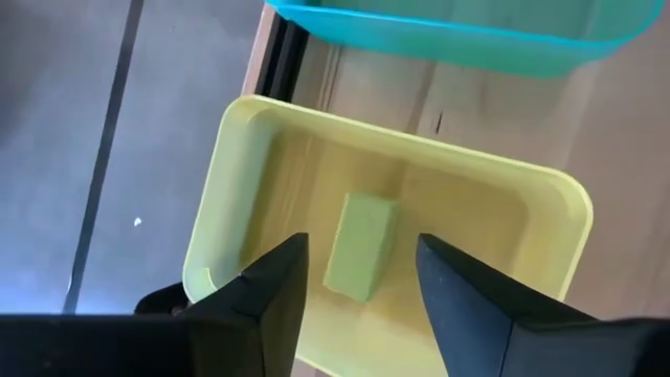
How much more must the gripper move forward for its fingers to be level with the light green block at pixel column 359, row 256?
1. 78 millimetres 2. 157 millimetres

1

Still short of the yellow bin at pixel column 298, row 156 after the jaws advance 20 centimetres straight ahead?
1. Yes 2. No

2

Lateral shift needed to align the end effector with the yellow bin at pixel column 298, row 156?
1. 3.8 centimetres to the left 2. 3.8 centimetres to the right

1

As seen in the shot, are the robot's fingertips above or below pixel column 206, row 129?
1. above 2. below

2

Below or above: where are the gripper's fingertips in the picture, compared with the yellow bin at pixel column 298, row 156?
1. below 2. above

1

